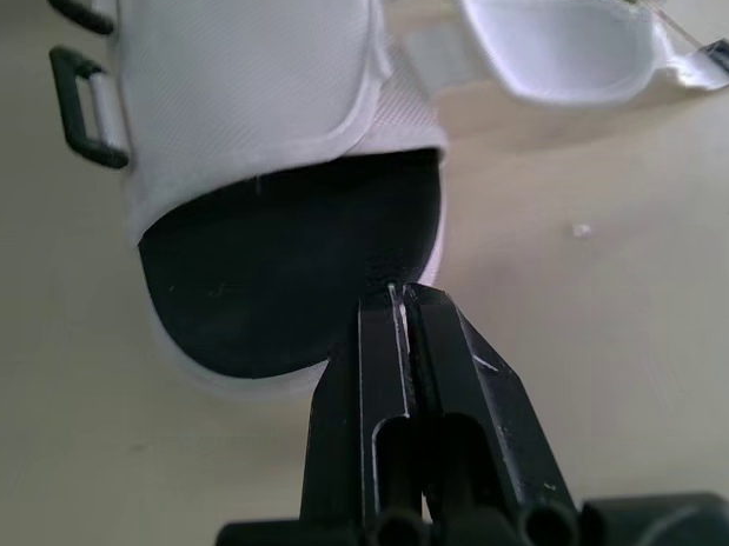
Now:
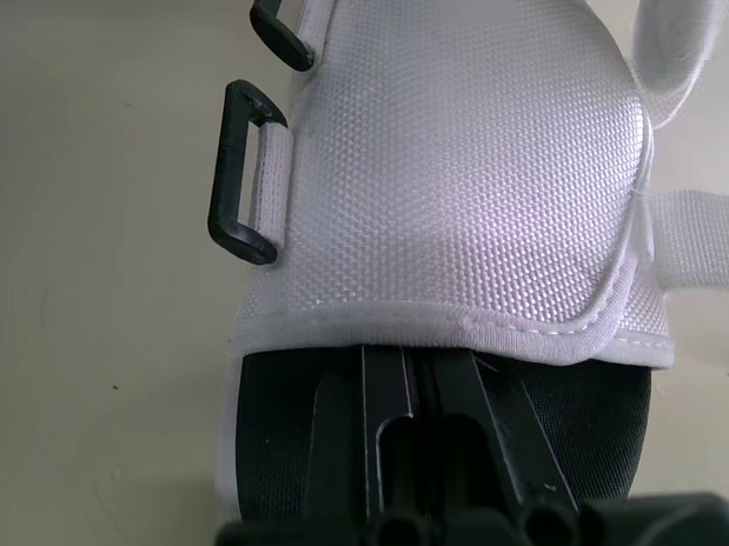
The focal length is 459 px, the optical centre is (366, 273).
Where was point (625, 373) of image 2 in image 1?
[403, 160]
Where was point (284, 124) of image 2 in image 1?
[105, 73]
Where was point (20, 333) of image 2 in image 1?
out of view
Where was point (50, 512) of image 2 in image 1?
[51, 405]
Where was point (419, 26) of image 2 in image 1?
out of view
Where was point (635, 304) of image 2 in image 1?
[387, 109]
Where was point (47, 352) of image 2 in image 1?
[7, 309]
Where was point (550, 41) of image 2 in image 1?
out of view
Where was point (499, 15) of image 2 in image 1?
out of view
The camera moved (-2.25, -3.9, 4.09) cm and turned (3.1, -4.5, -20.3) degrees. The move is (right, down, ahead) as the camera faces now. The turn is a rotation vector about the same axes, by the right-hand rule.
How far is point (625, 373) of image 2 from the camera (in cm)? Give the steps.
In image 1: (403, 160)
Lens distortion: small
Corrected for the turn = (403, 160) rotated by (-3.1, 4.5, 20.3) degrees = (471, 210)
Disparity in y = 210 - 373 = -163 px
Pixels from centre = 210 - 273 = -63 px
Depth = (focal length · move down - pixels from centre · move ahead) / disparity = (459 · (-3.9) - (-63) · 4.09) / (-163) = (-1790.1 - (-257.67)) / (-163) = -1532.43 / (-163) = 9.4 cm
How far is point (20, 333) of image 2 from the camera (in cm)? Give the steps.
In image 1: out of view, so can't triangulate
Depth by eye ≈ 11.2 cm
